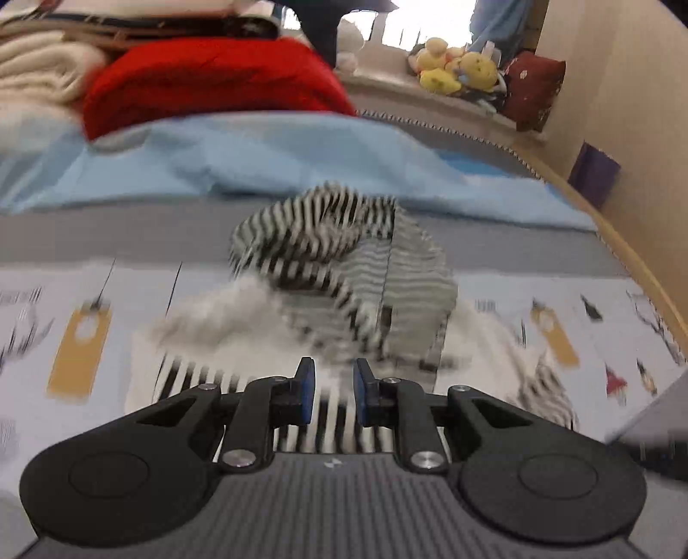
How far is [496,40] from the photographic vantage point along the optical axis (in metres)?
1.109

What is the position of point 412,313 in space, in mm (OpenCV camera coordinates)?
(89, 27, 364)

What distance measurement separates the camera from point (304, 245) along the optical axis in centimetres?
38.0

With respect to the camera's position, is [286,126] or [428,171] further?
[428,171]

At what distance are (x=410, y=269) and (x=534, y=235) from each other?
17.12 inches

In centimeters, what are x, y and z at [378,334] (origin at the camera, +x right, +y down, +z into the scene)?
(4.7, 4.9, 34.2)

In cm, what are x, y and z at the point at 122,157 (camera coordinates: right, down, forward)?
(-42.0, -26.1, 49.0)

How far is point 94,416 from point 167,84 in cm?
54.2

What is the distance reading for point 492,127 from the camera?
105.9cm

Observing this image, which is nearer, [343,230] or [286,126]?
[343,230]

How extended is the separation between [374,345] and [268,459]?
279 mm

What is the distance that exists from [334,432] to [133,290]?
0.962ft

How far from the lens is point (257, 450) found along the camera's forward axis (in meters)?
0.063

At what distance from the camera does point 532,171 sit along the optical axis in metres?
0.987

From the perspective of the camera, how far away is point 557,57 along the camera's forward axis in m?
0.830

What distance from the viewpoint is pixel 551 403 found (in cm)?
29.6

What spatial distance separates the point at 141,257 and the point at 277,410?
39.4 cm

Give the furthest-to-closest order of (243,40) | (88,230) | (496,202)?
(496,202) > (243,40) > (88,230)

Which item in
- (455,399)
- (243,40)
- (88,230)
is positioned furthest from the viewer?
(243,40)

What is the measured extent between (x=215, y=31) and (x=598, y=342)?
0.949 metres

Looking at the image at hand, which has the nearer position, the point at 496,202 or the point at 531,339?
the point at 531,339

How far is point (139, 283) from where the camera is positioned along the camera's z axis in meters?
0.354

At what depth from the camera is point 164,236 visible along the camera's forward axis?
1.382 feet
